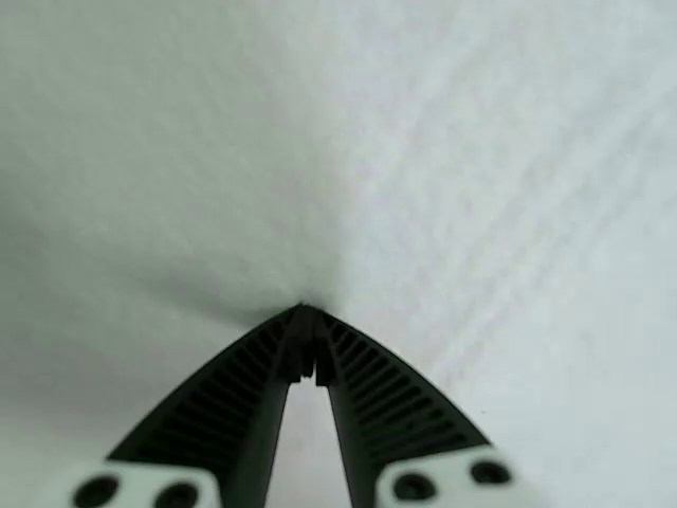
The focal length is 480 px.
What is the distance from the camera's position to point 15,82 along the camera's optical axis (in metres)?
0.100

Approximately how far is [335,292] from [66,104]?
8.2 centimetres

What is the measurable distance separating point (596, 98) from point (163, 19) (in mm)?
104

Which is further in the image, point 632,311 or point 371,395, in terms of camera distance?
point 632,311

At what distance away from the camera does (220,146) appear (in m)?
0.114

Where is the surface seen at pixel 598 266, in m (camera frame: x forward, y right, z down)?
(0.152, 0.082, 0.004)

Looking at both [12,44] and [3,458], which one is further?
[3,458]

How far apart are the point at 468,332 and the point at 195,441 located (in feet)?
0.332

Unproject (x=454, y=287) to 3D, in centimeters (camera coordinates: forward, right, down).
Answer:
(14.7, 3.6, 1.0)

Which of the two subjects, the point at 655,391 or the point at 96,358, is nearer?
the point at 96,358

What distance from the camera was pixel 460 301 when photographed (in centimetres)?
15.1

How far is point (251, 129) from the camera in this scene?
0.369 feet

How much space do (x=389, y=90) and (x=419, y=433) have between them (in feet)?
0.247

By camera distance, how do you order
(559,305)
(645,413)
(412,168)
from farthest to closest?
(645,413), (559,305), (412,168)

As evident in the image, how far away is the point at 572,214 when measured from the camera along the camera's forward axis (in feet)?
0.459

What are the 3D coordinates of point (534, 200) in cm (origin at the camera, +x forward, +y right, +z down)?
(13.5, 5.6, -1.5)

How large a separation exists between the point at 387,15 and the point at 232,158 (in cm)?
4.8

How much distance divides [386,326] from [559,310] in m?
0.059

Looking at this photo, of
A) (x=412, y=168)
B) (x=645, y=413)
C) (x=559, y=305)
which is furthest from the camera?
(x=645, y=413)

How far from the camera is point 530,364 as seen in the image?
17.2 centimetres

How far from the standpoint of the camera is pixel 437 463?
7.7cm

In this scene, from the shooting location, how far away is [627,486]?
233 millimetres

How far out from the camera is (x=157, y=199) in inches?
4.64
